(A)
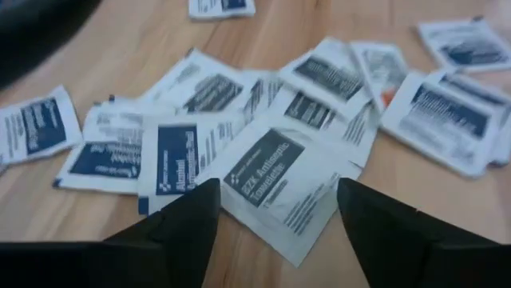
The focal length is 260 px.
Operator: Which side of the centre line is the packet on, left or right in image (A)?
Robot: Right.
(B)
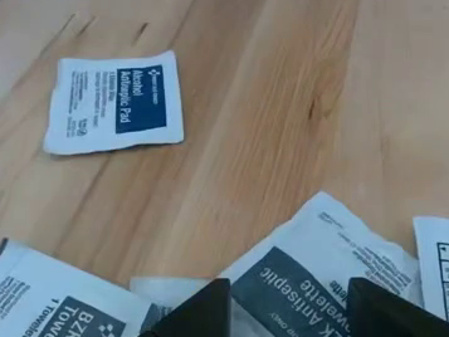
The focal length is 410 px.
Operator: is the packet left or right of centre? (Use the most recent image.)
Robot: Left.
